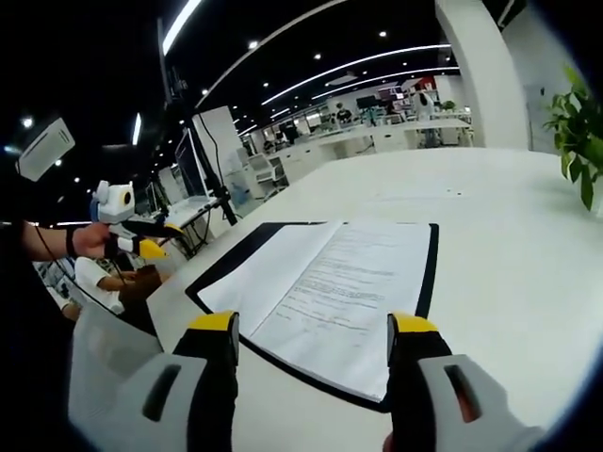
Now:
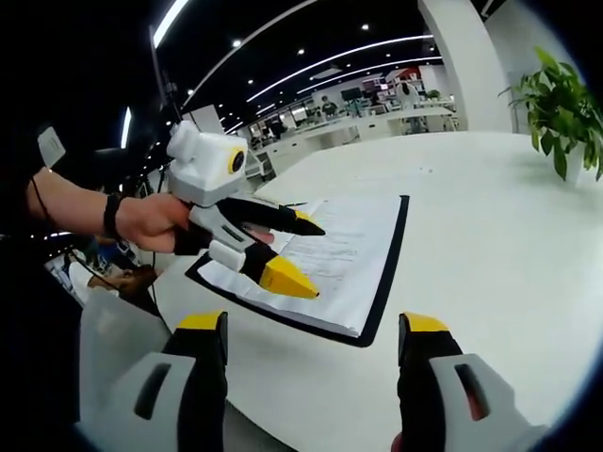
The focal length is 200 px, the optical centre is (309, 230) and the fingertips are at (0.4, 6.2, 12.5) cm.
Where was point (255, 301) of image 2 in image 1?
[263, 347]
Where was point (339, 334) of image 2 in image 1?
[359, 398]
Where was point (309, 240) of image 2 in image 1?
[326, 274]
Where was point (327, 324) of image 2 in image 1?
[346, 388]
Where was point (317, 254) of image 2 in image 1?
[336, 295]
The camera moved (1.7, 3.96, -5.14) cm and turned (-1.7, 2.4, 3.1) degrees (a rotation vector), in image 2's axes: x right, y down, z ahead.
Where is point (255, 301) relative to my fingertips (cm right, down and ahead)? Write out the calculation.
Same point in image 1: (263, 347)
Lens distortion: too large to triangulate
Depth ≈ 26.8 cm
Right of the camera ≈ -7.7 cm
Down from the camera ≈ 10.3 cm
Offset = (right, down, depth) - fingertips = (-7.7, 10.3, 26.8) - (0.4, 6.2, 12.5) = (-8.1, 4.1, 14.3) cm
Between the fingers? no
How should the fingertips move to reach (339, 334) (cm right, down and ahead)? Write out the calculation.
Same point in image 1: (359, 398)
Lens distortion: too large to triangulate
Depth ≈ 19.4 cm
Right of the camera ≈ 3.3 cm
Down from the camera ≈ 11.4 cm
Offset = (right, down, depth) - fingertips = (3.3, 11.4, 19.4) - (0.4, 6.2, 12.5) = (2.9, 5.2, 6.9) cm
Between the fingers? no
